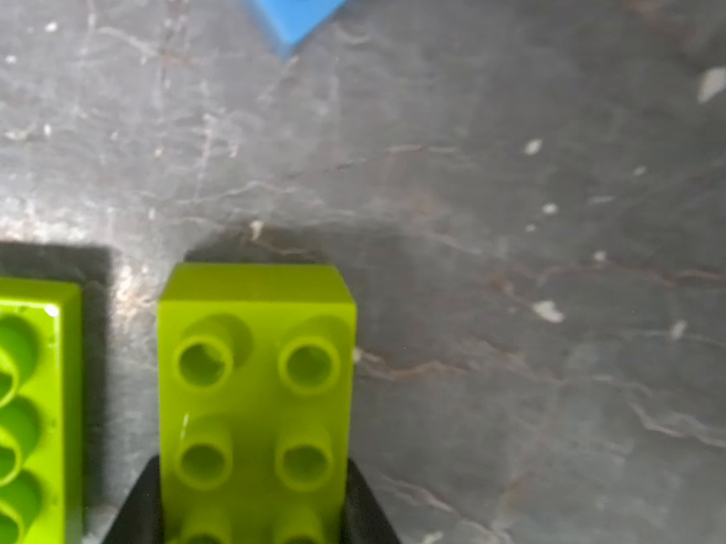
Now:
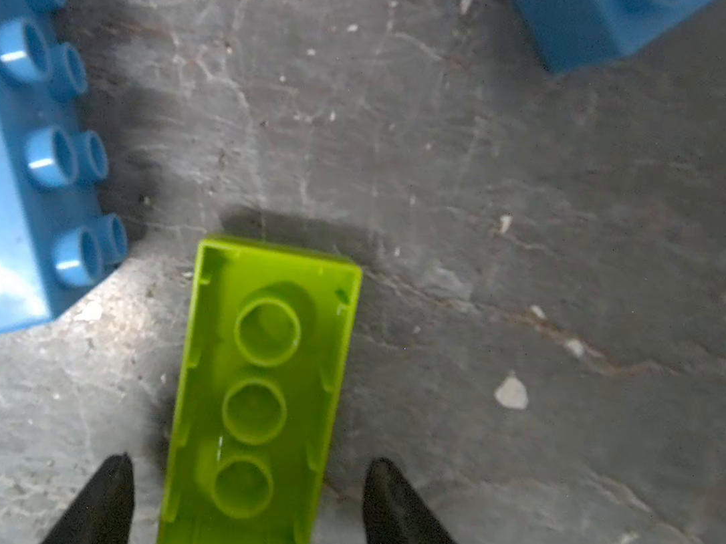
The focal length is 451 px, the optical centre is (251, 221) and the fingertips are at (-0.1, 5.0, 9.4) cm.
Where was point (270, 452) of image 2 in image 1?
[10, 494]
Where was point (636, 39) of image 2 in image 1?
[297, 20]
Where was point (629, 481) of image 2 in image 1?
[426, 483]
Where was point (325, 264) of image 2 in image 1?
[23, 303]
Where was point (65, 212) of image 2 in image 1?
out of view
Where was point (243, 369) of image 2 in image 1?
out of view
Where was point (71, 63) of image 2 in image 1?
out of view
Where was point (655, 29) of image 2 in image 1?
[321, 6]
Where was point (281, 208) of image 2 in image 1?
[12, 234]
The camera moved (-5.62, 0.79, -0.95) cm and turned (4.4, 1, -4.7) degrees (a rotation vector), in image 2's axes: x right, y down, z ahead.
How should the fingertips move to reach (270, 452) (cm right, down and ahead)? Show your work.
Same point in image 1: (10, 494)
Lens distortion: small
Corrected for the turn = (10, 494) rotated by (-4.4, -1, 4.7) degrees = (-37, 524)
Shift in x = -37 - 270 = -307 px
Pixels from centre = -37 - 251 = -288 px
Depth = (focal length × move right - pixels from centre × move ahead) / shift = (451 × (-5.62) - (-288) × (-0.95)) / (-307) = (-2534.62 - 273.6) / (-307) = -2808.22 / (-307) = 9.1 cm
Right of the camera ≈ 0.4 cm
Down from the camera ≈ 4.4 cm
From the fingertips = (right, down, depth) - fingertips = (0.4, 4.4, 9.1) - (-0.1, 5.0, 9.4) = (0.5, -0.6, -0.3) cm
Is that point where the fingertips would close? yes
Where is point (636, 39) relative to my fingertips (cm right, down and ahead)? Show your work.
Same point in image 1: (297, 20)
Lens distortion: small
Corrected for the turn = (297, 20) rotated by (-4.4, -1, 4.7) degrees = (302, 64)
Shift in x = 302 - 636 = -334 px
Pixels from centre = 302 - 251 = 51 px
Depth = (focal length × move right - pixels from centre × move ahead) / shift = (451 × (-5.62) - 51 × (-0.95)) / (-334) = (-2534.62 - (-48.45)) / (-334) = -2486.17 / (-334) = 7.4 cm
Right of the camera ≈ 6.4 cm
Down from the camera ≈ -2.8 cm
From the fingertips = (right, down, depth) - fingertips = (6.4, -2.8, 7.4) - (-0.1, 5.0, 9.4) = (6.5, -7.8, -2.0) cm
Is that point where the fingertips would close? no
